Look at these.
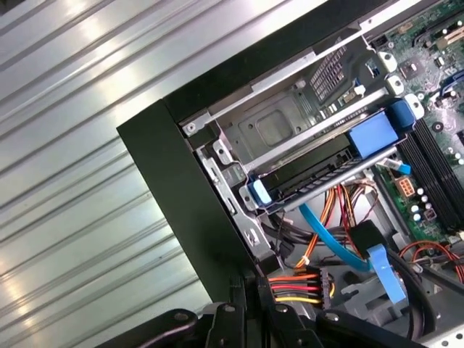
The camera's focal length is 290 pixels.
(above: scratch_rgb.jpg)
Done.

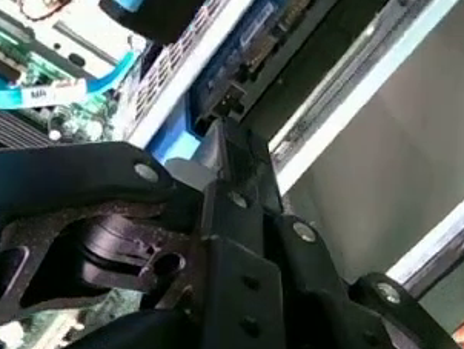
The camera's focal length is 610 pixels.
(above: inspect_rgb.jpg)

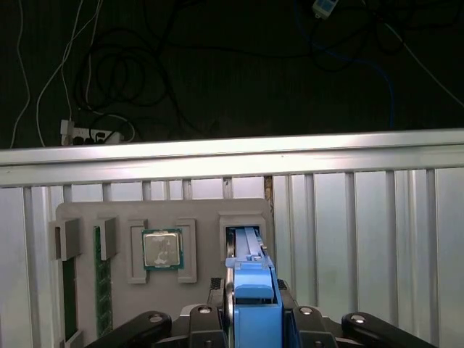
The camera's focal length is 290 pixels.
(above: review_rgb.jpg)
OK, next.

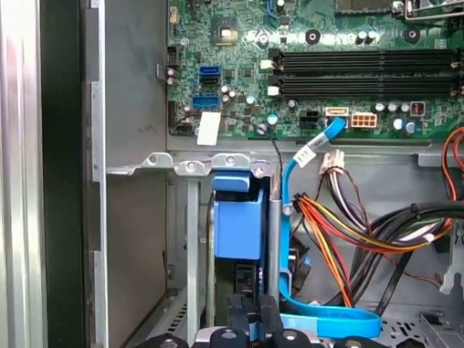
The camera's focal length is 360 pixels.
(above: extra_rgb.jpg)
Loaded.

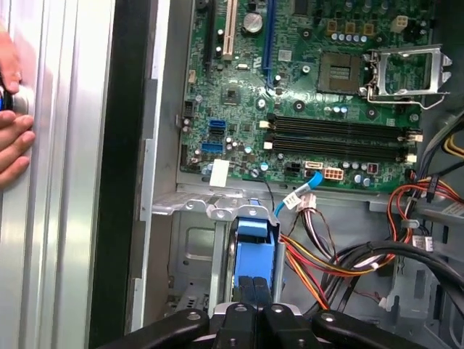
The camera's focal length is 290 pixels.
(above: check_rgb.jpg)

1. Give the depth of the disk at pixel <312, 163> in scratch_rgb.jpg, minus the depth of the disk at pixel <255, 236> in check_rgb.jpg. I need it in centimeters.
3
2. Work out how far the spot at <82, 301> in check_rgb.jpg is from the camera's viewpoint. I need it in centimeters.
33
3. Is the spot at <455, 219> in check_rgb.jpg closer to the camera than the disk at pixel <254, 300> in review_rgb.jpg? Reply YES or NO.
NO
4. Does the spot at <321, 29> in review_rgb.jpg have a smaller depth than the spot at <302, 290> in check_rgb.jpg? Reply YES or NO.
NO
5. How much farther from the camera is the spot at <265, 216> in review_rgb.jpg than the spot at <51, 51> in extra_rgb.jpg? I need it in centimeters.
12
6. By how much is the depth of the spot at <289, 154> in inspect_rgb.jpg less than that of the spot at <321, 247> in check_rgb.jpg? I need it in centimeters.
11
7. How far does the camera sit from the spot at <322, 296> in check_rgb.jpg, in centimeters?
25
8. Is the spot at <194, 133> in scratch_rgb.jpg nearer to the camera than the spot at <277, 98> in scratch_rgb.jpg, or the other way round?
spot at <194, 133> in scratch_rgb.jpg
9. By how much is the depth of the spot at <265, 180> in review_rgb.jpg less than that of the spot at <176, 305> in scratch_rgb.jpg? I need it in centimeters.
8
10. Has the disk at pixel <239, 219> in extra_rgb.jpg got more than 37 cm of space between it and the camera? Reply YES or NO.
NO
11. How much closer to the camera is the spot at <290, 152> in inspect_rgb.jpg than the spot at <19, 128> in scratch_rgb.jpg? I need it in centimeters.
20
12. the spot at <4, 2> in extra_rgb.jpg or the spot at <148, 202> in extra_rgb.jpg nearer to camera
spot at <148, 202> in extra_rgb.jpg
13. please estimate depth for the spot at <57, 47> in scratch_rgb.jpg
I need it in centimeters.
36
